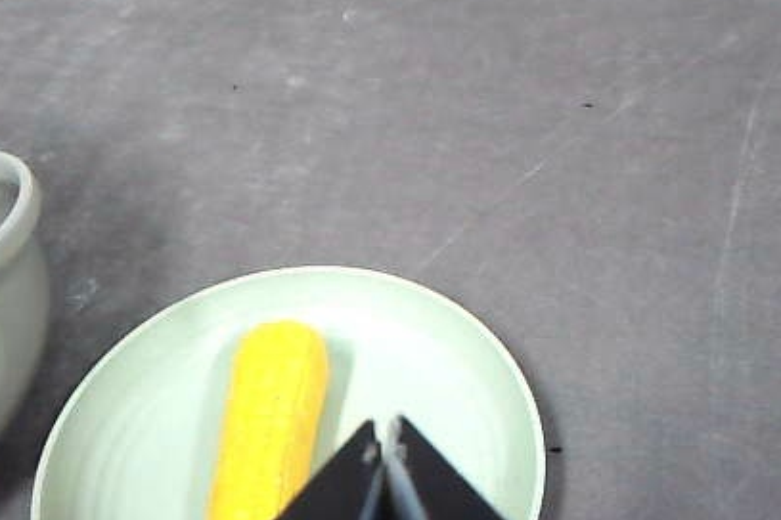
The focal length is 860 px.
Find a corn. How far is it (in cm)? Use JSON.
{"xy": [280, 373], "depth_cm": 35.4}
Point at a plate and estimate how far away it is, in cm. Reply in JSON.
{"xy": [131, 450], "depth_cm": 37.4}
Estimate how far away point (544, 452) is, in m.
0.336
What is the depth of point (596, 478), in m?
0.357
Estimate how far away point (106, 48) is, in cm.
61.6
